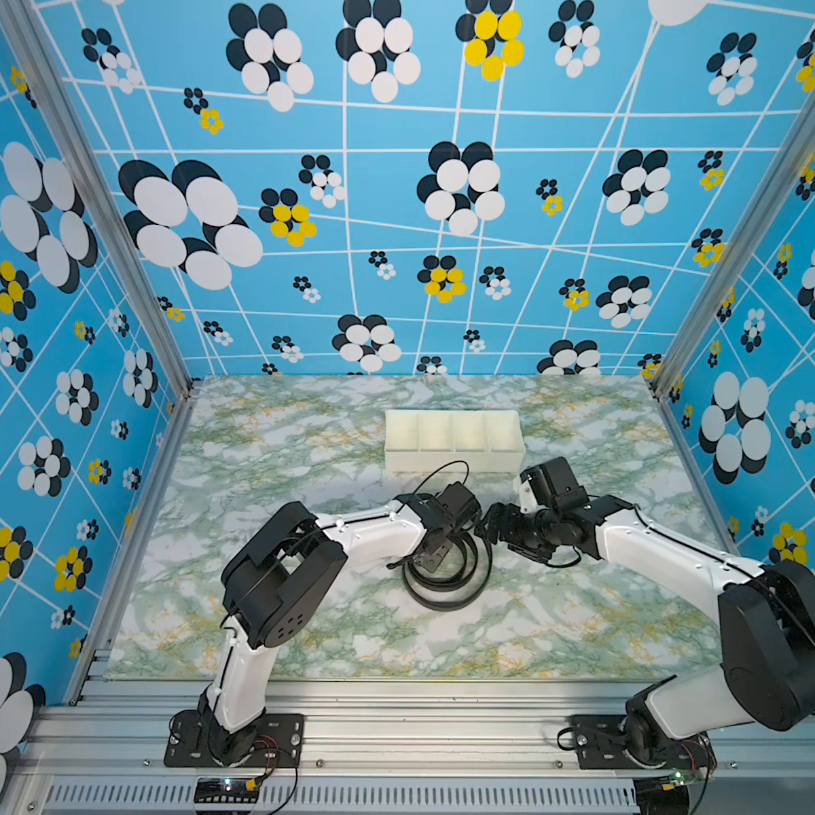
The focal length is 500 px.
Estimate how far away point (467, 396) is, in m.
1.212
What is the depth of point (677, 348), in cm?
116.0
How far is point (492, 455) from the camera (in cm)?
103.8
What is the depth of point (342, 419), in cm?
116.5
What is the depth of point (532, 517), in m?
0.783
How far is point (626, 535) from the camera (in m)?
0.594
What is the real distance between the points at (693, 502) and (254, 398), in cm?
99.2
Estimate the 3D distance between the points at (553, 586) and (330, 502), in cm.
45.7
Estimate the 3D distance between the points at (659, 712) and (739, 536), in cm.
52.5
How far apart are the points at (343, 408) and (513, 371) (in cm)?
43.5
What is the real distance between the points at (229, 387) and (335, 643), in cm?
67.7
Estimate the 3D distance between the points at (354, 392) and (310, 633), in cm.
57.1
